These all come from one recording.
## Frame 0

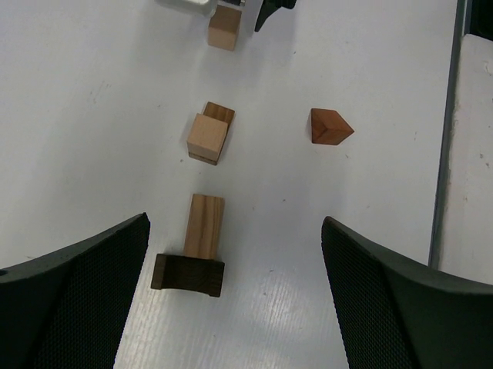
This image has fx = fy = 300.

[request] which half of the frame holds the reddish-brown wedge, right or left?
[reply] right
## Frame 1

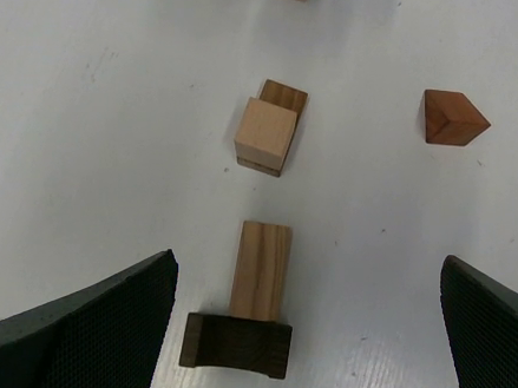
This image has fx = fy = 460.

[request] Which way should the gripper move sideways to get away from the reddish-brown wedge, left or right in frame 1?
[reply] left
